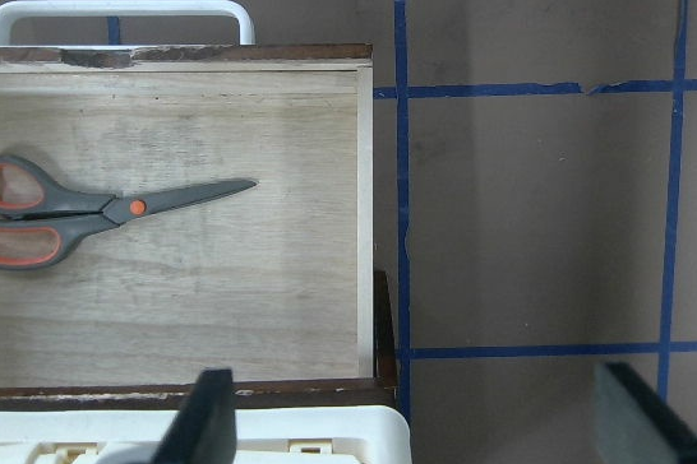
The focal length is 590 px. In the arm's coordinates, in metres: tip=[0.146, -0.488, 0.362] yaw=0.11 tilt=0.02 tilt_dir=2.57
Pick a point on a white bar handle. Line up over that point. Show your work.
White bar handle: pixel (10, 13)
Spot straight below the gripper: (386, 193)
Offset right in the picture ≈ -0.236 m
Offset up in the picture ≈ 0.137 m
Picture right, in the arm's axes = (cos(yaw), sin(yaw)) = (cos(0.11), sin(0.11)) = (0.994, 0.110)
Picture up, in the arm's axes = (-sin(yaw), cos(yaw)) = (-0.110, 0.994)
Move = offset right × picture right + offset up × picture up = -0.236 × (0.994, 0.110) + 0.137 × (-0.110, 0.994) = (-0.250, 0.110) m
Target = tip + move = (0.146, -0.488) + (-0.250, 0.110) = (-0.104, -0.378) m
Distance to move = √((-0.250)² + 0.110²) = 0.273 m
Already lined up (within 0.02 m)? 0.273 ≥ 0.02, so no
